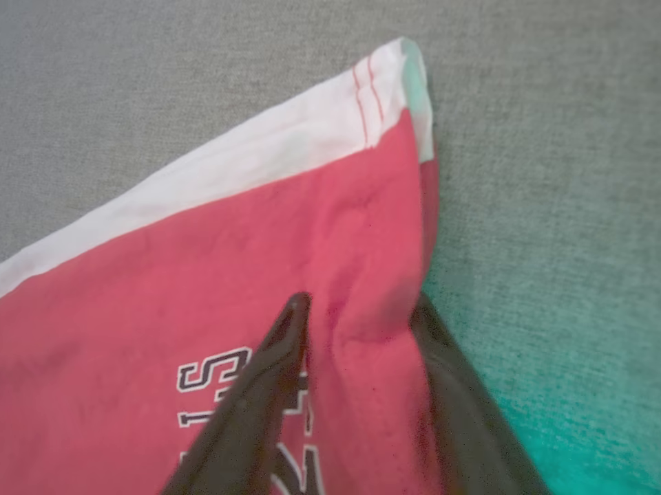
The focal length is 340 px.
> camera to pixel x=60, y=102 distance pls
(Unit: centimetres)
About 18.3 cm
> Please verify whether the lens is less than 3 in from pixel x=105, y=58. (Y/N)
N
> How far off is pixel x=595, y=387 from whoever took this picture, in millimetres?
About 69 mm
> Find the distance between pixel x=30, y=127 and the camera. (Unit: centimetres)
About 19.6 cm
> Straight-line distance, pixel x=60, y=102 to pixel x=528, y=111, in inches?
About 8.5 in
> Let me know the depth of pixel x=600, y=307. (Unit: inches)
About 2.7 in
